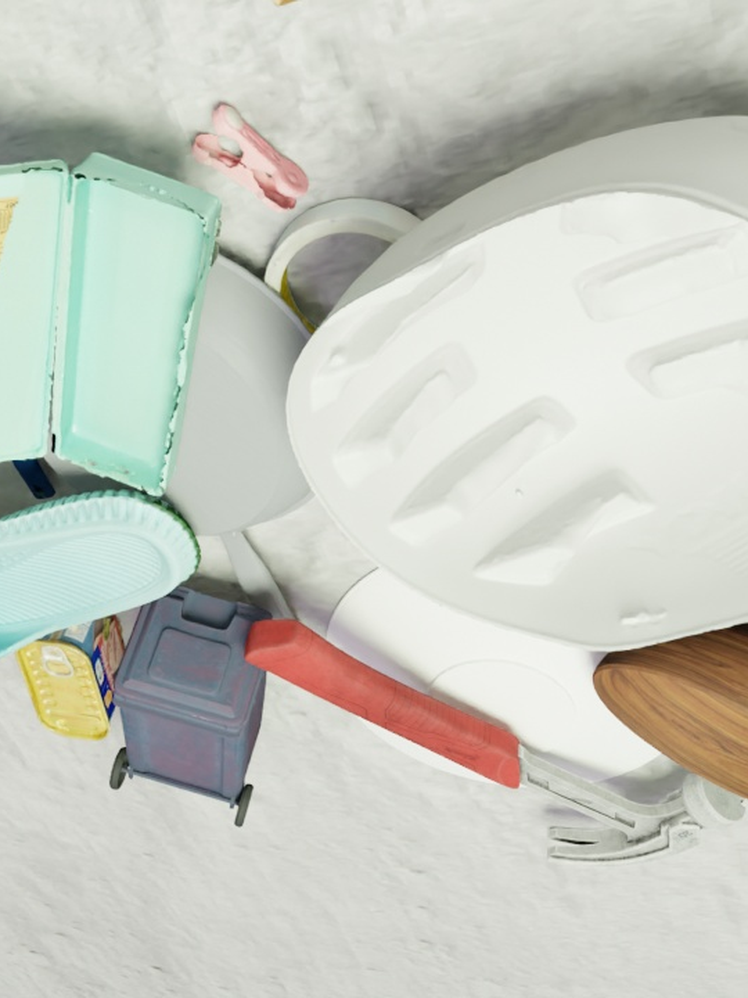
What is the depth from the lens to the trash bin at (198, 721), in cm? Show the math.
Edge pixels: (205, 593), (177, 788)
Real size across the view ~ 12.6 cm
Size in the image = sqrt((205 - 177)**2 + (788 - 593)**2) = 197 px
Focal length ~ 1270 px
Distance from the camera = focal length * real size / size in the image = 1270 * 12.6 / 197 = 81.2 cm
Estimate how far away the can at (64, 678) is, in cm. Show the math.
Edge pixels: (97, 619), (97, 740)
Real size across the view ~ 8.2 cm
Size in the image = 740 - 619 = 121 px
Distance from the camera = focal length * real size / size in the image = 1270 * 8.2 / 121 = 86.1 cm
